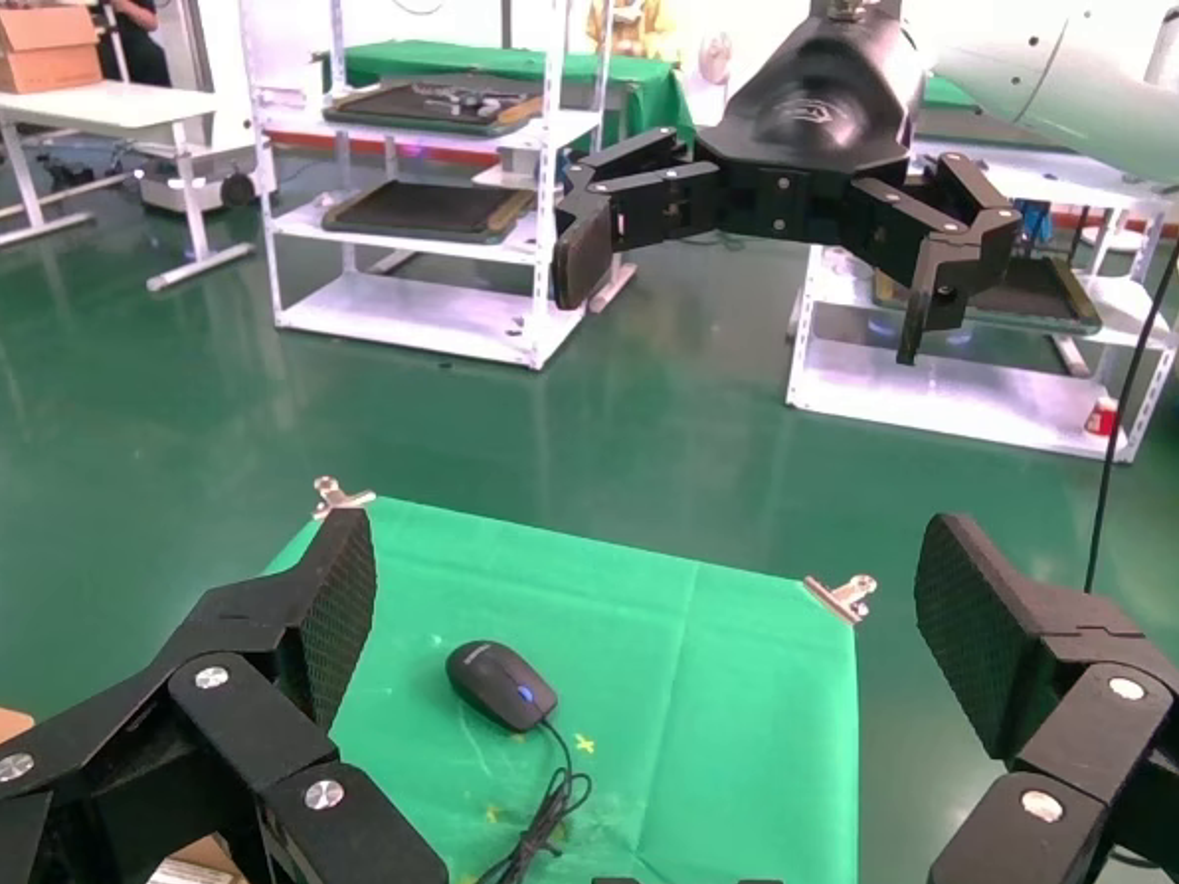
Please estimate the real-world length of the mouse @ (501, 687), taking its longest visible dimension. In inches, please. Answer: 3.5
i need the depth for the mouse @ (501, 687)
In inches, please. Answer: 26.9
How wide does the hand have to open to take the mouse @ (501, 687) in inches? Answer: 2.0
